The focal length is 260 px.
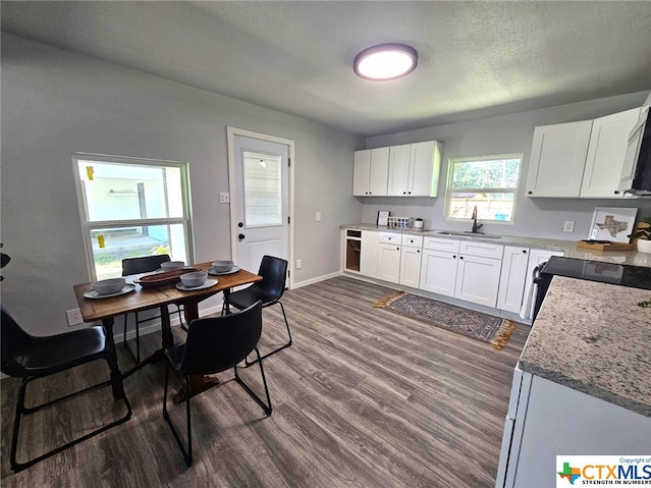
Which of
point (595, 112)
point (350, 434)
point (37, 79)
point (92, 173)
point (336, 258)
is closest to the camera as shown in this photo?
point (350, 434)

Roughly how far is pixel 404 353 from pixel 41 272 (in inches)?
119

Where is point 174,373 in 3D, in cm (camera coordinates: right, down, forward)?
(-116, 100, 203)

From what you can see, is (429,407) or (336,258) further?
(336,258)

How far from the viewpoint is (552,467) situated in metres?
0.71

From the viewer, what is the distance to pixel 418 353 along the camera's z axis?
234cm

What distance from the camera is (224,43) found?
6.01ft

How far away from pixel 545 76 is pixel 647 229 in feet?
5.37

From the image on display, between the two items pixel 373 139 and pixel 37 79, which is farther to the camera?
pixel 373 139

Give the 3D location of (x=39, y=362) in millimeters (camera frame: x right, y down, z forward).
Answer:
(-1535, 633, 1413)

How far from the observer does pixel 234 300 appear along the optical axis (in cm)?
239

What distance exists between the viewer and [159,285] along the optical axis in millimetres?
1788

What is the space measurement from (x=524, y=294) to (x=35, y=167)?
4.50 metres

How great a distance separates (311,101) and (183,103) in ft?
4.23

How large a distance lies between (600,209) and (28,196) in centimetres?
510

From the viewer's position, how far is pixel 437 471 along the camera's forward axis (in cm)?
134

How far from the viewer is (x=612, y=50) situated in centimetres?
178

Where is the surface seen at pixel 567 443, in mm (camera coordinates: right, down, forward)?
(648, 533, 702)

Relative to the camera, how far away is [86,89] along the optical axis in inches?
81.6

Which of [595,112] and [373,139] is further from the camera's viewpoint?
[373,139]

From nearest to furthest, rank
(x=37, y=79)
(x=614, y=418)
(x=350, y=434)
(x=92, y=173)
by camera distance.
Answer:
(x=614, y=418)
(x=350, y=434)
(x=37, y=79)
(x=92, y=173)

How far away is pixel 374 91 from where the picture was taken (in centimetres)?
257

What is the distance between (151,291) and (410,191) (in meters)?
3.42
